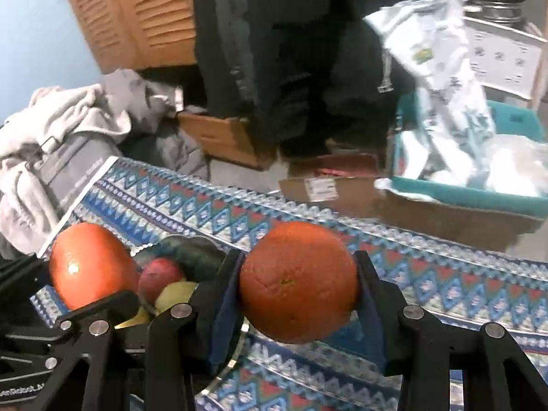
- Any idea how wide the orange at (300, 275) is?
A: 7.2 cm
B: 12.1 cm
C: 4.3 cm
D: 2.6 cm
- C
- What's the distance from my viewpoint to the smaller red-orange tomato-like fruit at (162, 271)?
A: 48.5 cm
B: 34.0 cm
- B
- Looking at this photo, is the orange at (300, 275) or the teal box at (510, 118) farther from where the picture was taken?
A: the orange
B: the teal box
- B
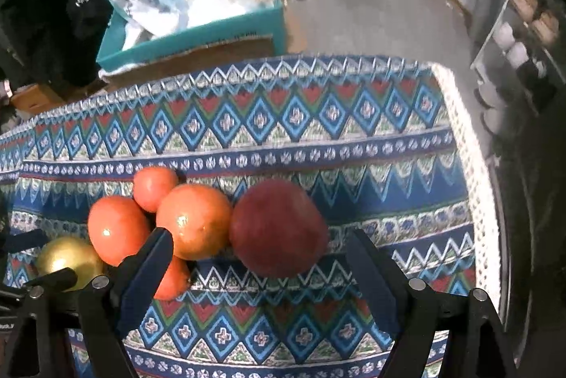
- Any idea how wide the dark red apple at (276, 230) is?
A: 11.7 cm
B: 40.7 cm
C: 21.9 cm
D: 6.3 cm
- D
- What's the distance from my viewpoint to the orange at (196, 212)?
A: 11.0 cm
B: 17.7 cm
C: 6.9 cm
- B
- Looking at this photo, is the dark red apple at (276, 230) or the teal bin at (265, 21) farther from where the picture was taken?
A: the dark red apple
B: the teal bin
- B
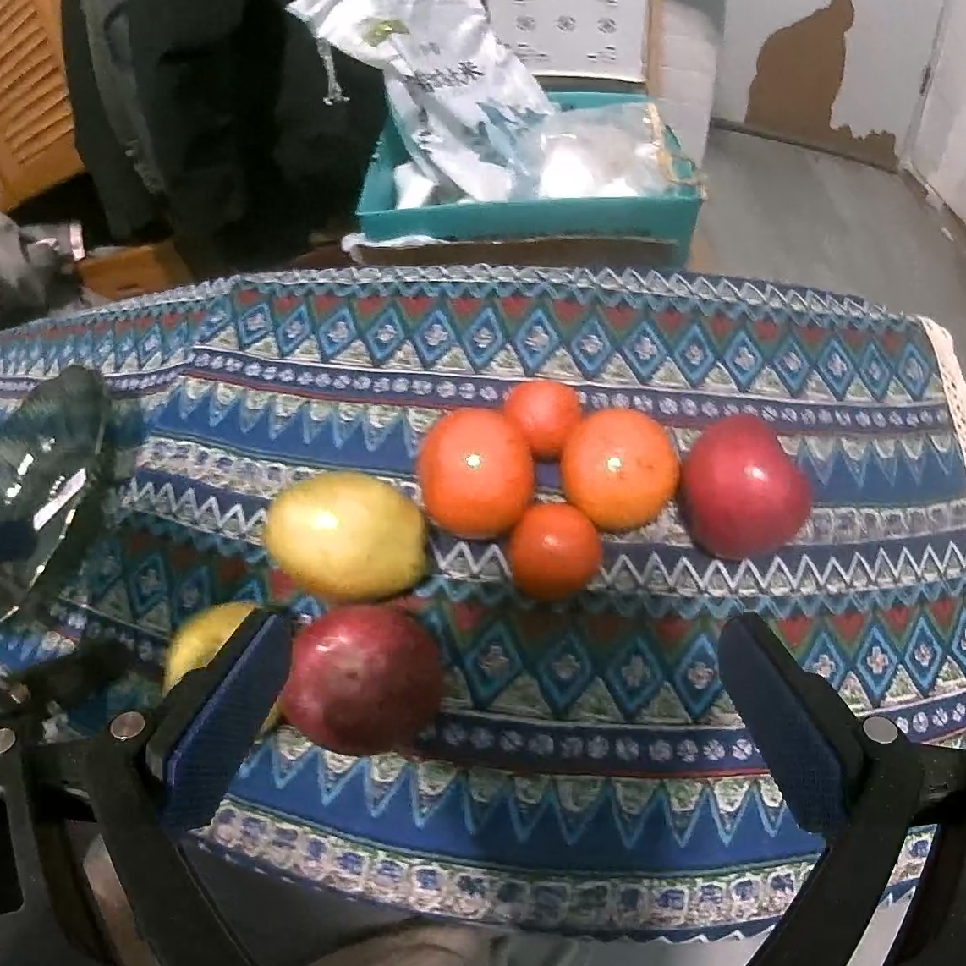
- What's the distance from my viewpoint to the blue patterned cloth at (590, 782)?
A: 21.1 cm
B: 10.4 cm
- A
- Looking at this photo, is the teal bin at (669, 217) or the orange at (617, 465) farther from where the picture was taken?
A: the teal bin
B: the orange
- A
